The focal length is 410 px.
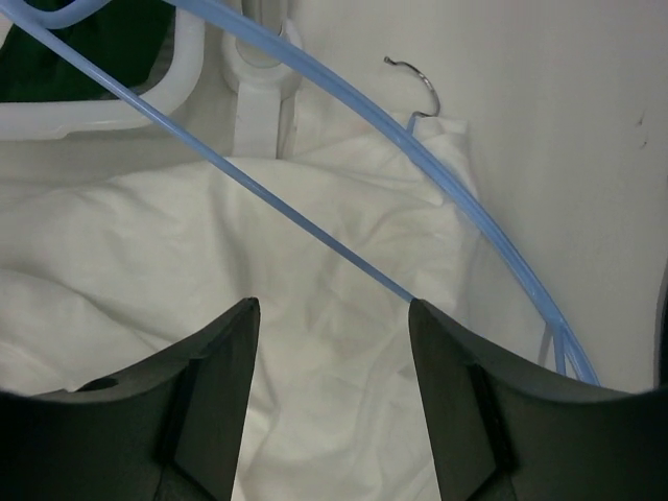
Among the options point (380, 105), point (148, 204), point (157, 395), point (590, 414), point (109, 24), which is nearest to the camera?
point (590, 414)

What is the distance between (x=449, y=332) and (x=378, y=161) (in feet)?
0.601

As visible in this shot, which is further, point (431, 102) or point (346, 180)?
point (431, 102)

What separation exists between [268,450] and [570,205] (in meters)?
0.274

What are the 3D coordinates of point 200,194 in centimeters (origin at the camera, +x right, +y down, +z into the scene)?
(-8.4, -3.7, 25.1)

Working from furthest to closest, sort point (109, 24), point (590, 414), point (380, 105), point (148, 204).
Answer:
point (380, 105)
point (148, 204)
point (109, 24)
point (590, 414)

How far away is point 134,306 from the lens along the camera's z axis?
0.838ft

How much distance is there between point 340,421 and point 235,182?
15.9cm

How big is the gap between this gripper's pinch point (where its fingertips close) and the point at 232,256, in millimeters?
117

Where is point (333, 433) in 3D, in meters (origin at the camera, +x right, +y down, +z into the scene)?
(-0.003, 0.107, 0.245)

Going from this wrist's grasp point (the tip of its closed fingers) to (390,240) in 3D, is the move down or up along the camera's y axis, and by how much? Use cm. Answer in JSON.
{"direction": "up", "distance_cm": 2.8}

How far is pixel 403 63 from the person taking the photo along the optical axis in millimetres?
310

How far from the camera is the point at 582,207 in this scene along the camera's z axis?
30.7cm

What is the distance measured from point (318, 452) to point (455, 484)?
168 millimetres

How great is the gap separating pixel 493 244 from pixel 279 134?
17.0 cm

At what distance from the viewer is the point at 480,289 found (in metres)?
0.291

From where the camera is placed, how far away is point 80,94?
22.8 centimetres

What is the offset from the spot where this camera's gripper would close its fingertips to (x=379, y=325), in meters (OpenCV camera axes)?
(0.027, 0.023, 0.101)

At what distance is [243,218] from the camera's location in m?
0.252

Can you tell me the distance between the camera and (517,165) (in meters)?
0.307

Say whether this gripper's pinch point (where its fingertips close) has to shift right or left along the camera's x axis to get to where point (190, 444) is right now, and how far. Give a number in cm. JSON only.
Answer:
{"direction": "left", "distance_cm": 2.7}

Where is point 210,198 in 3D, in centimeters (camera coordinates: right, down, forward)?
(-7.8, -3.4, 25.0)

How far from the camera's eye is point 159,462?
2.65 inches

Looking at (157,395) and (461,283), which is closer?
(157,395)

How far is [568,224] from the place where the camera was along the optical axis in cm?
30.4

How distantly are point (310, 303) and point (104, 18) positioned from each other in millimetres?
193
